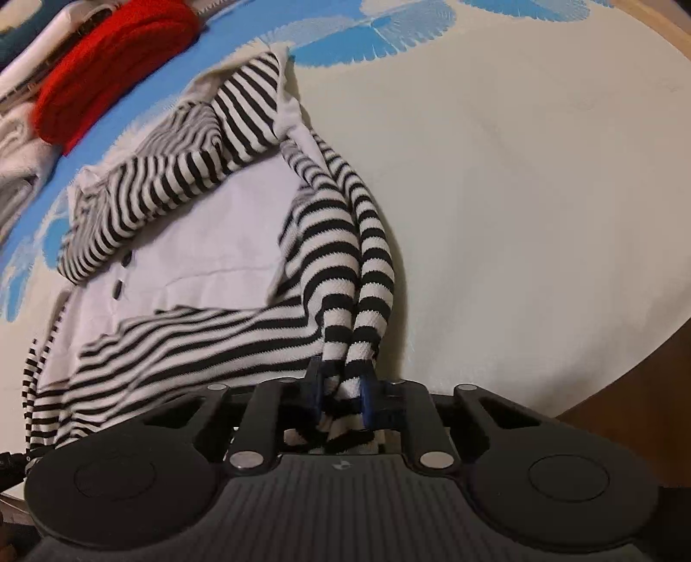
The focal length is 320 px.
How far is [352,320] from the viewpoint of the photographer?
14.4 centimetres

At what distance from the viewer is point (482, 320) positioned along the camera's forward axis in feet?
0.573

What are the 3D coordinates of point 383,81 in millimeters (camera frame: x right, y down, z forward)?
(41, -222, 291)

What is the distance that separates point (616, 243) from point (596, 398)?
105mm

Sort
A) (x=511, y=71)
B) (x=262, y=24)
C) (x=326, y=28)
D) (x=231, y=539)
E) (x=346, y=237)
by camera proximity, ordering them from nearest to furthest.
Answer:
(x=231, y=539), (x=346, y=237), (x=511, y=71), (x=326, y=28), (x=262, y=24)

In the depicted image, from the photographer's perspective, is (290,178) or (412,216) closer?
(412,216)

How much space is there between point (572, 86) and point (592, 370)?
0.279 m

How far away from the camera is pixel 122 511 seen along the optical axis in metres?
0.035

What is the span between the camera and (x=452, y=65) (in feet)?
0.897

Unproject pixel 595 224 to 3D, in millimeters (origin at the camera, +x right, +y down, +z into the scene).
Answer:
(173, -46, 170)

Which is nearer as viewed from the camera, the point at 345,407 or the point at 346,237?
the point at 345,407

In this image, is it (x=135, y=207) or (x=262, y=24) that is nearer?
(x=135, y=207)

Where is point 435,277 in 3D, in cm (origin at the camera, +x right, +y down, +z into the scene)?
(5.6, -0.8, 19.3)

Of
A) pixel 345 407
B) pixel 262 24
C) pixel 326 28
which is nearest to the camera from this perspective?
pixel 345 407

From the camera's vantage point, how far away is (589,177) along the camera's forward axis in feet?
0.597

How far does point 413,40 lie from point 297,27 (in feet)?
0.837

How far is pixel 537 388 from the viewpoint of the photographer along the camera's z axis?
0.149 m

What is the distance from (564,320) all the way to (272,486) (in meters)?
0.179

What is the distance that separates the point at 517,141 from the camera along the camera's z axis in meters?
0.213

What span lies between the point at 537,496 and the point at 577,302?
0.160 meters

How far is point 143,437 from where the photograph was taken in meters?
0.056

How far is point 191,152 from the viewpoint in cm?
26.2

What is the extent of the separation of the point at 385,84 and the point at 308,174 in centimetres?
18.1
